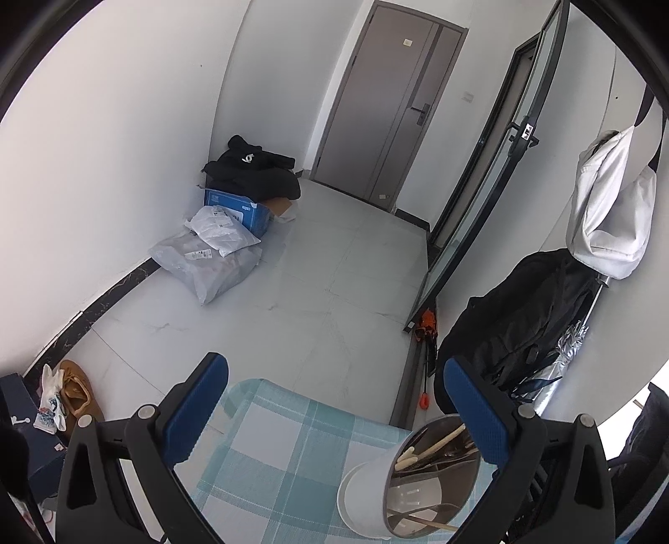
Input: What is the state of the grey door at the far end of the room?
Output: Shut
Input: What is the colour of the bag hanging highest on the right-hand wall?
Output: The bag is white.
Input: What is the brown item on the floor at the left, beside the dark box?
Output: A shoe
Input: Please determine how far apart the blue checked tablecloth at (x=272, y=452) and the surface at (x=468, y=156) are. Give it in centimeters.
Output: 238.9cm
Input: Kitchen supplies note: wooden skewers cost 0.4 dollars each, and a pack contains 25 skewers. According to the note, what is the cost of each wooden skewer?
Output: 0.4 dollars
